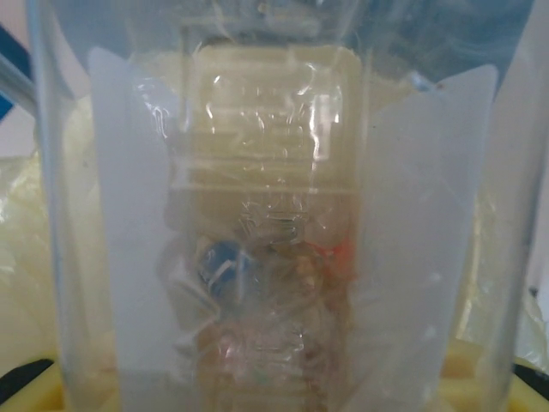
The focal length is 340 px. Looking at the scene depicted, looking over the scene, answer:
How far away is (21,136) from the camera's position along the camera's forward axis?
58.5 centimetres

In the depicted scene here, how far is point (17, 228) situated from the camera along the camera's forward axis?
0.206 metres

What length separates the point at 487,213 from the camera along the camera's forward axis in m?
0.284

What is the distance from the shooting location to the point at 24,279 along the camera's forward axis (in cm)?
19.8

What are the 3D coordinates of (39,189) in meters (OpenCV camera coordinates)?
(-0.152, -0.011, 0.217)

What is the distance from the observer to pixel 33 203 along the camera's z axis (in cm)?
21.5

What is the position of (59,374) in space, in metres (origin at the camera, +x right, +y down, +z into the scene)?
(-0.038, 0.030, 0.060)

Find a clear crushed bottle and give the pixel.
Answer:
(274,214)

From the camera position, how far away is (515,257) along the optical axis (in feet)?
0.998

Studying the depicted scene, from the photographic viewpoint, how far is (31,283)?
199mm

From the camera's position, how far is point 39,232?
21.5cm
